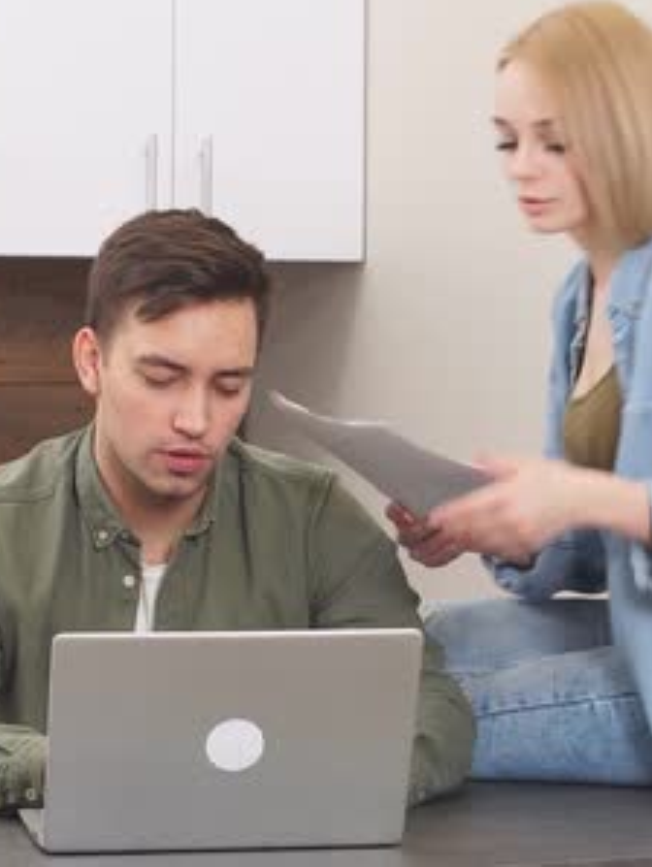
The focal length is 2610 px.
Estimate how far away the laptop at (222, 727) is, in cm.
202.0
